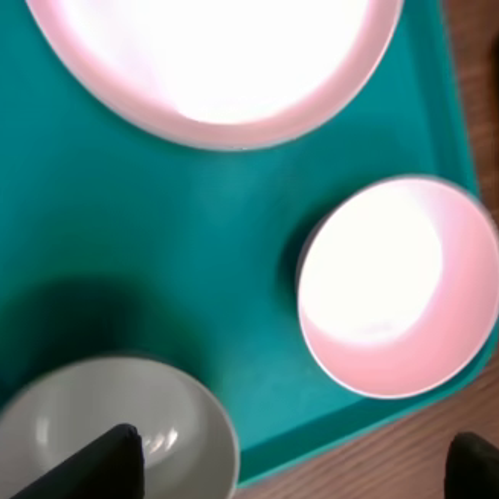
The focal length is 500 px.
[request] Should the small white dish seen at <107, 391> be slid right or left to be centred horizontally, assuming the camera doesn't move?
[reply] right
[request] If we want the gripper farther from the teal tray seen at <84, 238>, do we nudge it right or left?
[reply] right
